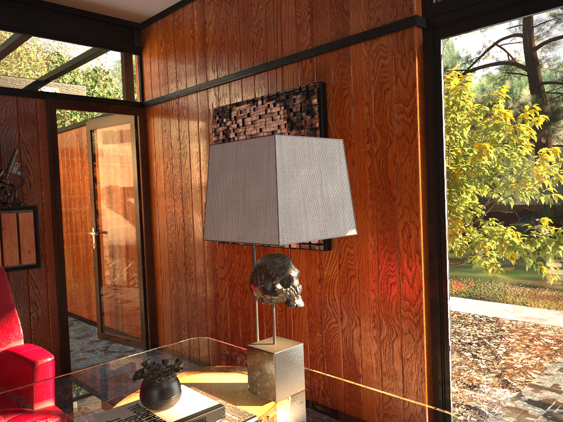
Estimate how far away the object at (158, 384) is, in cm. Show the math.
Edge pixels: (162, 359), (161, 410)
True span ≈ 12.6 cm
Apparent span = sqrt((162 - 161)^2 + (410 - 359)^2) = 51 px
Focal length ≈ 490 px
Distance = focal length * true span / apparent span = 490 * 12.6 / 51 = 121.1 cm
